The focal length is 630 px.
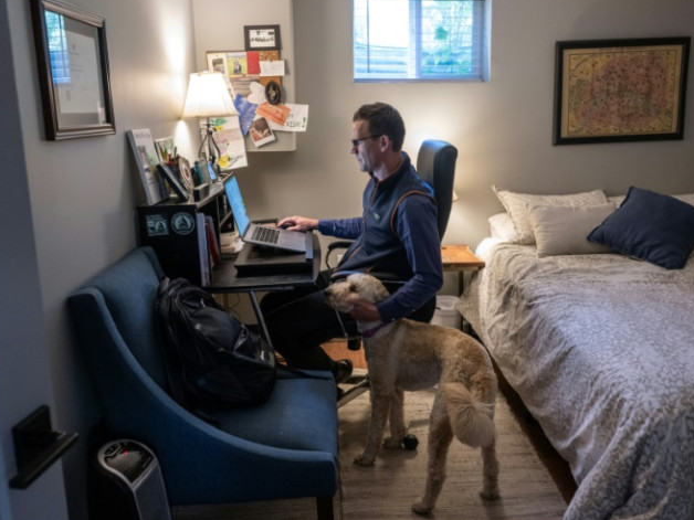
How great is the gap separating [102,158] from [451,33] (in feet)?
8.21

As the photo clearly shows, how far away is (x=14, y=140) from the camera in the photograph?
30.9 inches

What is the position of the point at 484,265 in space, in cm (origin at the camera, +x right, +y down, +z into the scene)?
(76, 3, 345)

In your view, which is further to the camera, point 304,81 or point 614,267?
point 304,81

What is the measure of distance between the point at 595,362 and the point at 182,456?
1.35 meters

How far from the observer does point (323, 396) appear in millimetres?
2064

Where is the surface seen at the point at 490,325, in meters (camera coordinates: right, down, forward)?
(0.73, 0.33, 3.18)

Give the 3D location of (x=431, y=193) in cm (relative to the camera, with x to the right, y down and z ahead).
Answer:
(33, -26, 243)

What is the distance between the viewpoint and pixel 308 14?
3.54 meters

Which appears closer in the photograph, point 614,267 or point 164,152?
point 164,152

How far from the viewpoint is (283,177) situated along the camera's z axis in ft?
12.1

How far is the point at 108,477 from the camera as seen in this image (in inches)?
59.8

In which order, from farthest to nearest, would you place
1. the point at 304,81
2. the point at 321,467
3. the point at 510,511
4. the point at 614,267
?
1. the point at 304,81
2. the point at 614,267
3. the point at 510,511
4. the point at 321,467

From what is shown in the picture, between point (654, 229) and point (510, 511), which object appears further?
point (654, 229)

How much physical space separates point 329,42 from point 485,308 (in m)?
1.73

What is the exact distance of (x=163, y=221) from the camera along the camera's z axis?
2.21m

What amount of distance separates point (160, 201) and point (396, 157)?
35.7 inches

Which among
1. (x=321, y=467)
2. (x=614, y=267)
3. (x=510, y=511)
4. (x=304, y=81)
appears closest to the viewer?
(x=321, y=467)

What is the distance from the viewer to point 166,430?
1.65m

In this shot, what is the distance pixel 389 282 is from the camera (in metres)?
2.41

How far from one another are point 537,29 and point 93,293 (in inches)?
120

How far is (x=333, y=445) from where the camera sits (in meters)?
1.81

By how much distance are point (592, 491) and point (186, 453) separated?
3.84 ft
